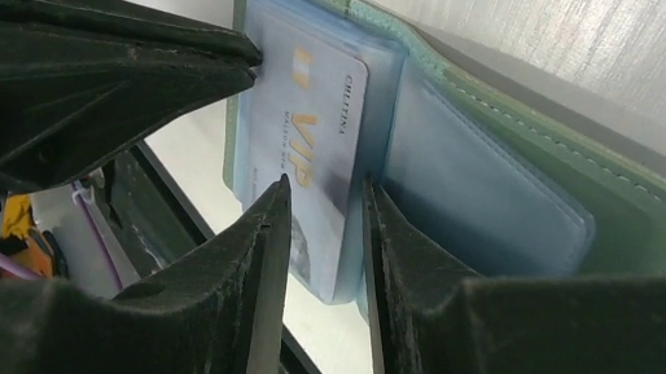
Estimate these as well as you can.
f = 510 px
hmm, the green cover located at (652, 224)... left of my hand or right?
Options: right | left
right
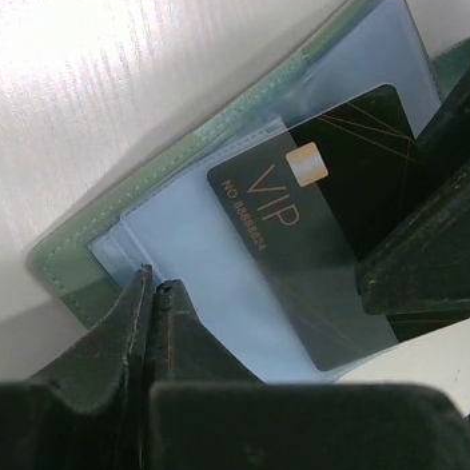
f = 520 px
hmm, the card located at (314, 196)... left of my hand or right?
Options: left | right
right
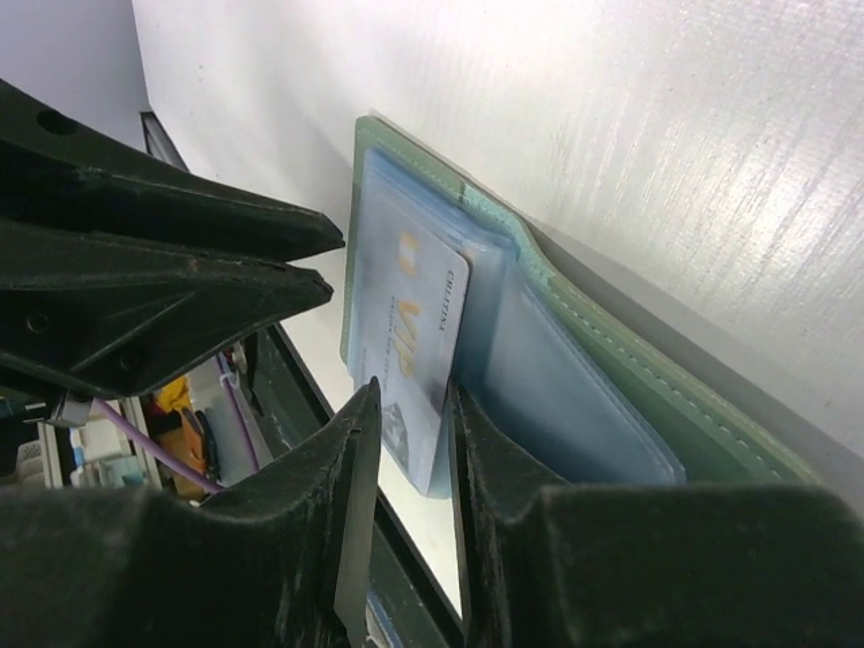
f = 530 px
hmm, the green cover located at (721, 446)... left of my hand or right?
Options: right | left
right
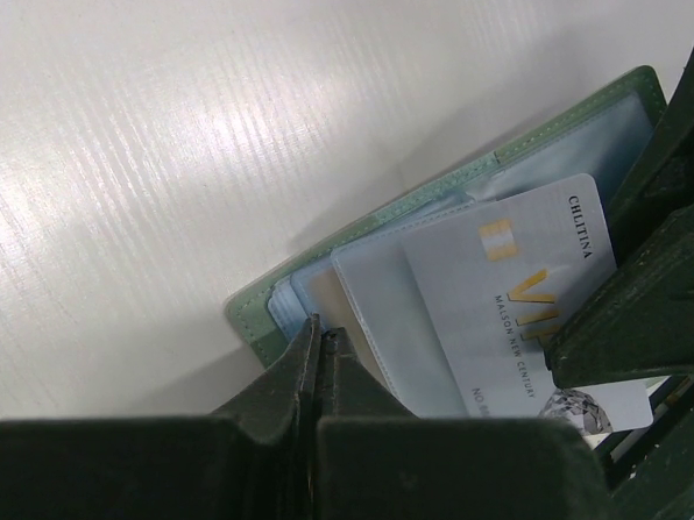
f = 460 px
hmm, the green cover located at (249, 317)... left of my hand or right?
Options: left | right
left
